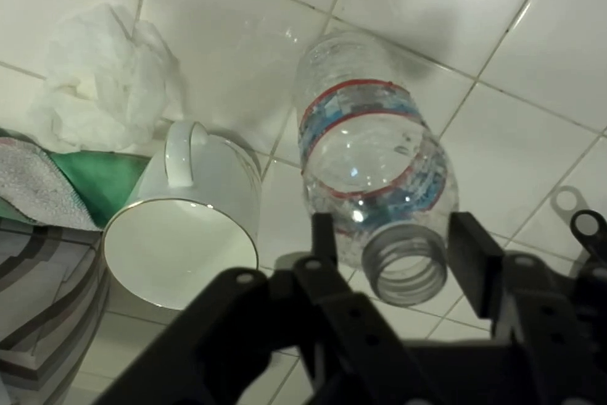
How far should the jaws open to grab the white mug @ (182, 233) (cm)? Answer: 8.4 cm.
